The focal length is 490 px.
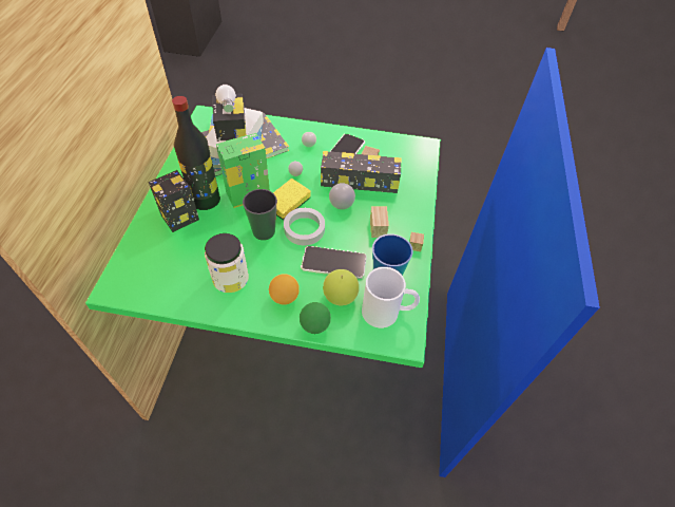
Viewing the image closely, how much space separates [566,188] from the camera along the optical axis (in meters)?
0.902

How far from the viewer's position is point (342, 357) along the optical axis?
1.882m

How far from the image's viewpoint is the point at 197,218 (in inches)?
47.70

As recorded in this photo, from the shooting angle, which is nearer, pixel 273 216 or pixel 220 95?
pixel 273 216

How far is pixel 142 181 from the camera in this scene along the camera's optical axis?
4.610 feet

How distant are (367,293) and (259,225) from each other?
31.6 cm

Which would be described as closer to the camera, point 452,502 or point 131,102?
point 131,102

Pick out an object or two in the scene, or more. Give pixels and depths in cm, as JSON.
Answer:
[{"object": "box", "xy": [229, 119], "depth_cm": 124.5}, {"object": "mug", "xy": [385, 287], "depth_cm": 106.9}, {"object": "block", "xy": [379, 221], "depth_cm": 117.8}]

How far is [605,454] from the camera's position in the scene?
5.573ft

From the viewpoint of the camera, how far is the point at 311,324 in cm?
99.6

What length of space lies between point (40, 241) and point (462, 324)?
124.9 cm

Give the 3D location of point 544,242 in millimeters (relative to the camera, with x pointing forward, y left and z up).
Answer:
(975, -414, 22)

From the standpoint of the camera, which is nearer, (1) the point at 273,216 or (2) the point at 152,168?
(1) the point at 273,216

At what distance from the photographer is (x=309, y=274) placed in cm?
113.5

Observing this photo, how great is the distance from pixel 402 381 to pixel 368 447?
274 mm

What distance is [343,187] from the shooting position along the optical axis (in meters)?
1.212

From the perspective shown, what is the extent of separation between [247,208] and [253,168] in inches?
4.14

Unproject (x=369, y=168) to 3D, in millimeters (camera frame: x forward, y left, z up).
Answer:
(1251, -82, 217)
